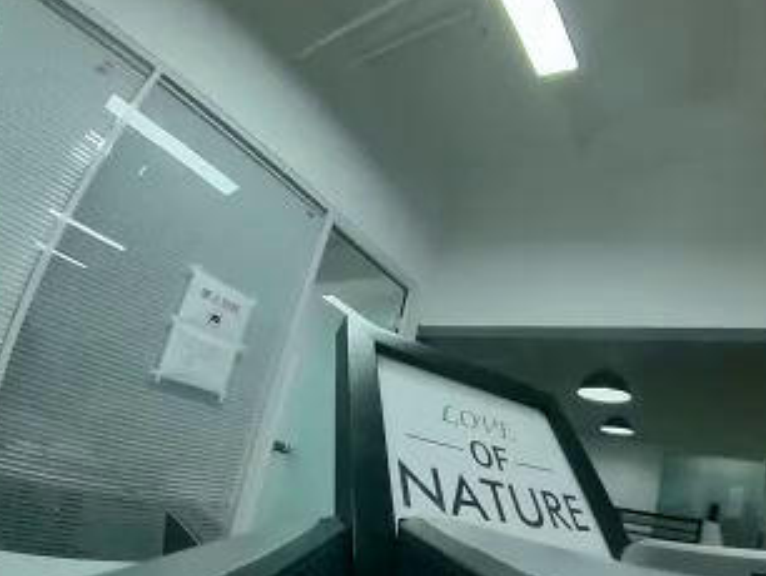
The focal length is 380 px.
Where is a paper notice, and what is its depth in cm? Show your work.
Position in the image: (201, 331)
Edge pixels: (191, 387), (224, 284)
Size in pixels = √((224 - 191)² + (387 - 284)²) = 108 px
Real size ≈ 43.0 cm
Distance = focal length · real size / size in pixels = 380 · 43.0 / 108 = 151.3 cm
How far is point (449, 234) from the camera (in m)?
2.718
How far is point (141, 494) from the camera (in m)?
1.250
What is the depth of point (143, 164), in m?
1.178
